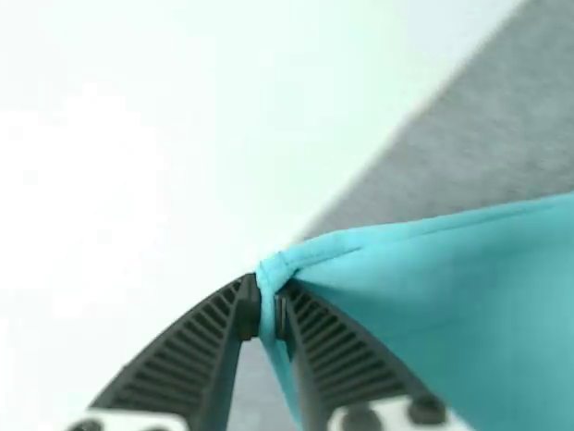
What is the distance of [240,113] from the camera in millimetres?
394

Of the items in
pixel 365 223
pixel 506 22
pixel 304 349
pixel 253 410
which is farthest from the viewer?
pixel 506 22

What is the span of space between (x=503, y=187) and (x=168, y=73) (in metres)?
0.319

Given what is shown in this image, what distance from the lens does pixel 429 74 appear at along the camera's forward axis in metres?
0.482

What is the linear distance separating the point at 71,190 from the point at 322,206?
26.1 centimetres

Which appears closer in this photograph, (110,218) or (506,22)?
(110,218)

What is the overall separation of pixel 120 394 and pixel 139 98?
305mm

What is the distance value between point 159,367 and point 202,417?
18 millimetres

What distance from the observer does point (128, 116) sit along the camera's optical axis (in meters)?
0.344

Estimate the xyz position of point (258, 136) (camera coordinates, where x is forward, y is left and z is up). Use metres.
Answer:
(0.413, 0.028, 0.078)

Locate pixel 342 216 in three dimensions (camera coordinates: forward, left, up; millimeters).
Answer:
(473, -63, -2)

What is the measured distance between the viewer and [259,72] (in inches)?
15.27

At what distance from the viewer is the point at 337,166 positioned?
47.6 centimetres

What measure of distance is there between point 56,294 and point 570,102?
0.525 meters

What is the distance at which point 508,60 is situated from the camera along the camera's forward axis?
18.60 inches

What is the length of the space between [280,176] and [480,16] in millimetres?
298

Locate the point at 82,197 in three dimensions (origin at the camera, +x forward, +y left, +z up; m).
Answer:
(0.357, 0.174, 0.015)

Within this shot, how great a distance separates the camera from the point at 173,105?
0.359 m

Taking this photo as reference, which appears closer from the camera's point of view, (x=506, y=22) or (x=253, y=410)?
(x=253, y=410)

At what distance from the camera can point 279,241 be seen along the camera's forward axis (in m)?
0.481

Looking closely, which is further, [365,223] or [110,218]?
[365,223]

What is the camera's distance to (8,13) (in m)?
0.292

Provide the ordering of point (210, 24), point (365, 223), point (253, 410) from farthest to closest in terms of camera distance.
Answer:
1. point (365, 223)
2. point (253, 410)
3. point (210, 24)
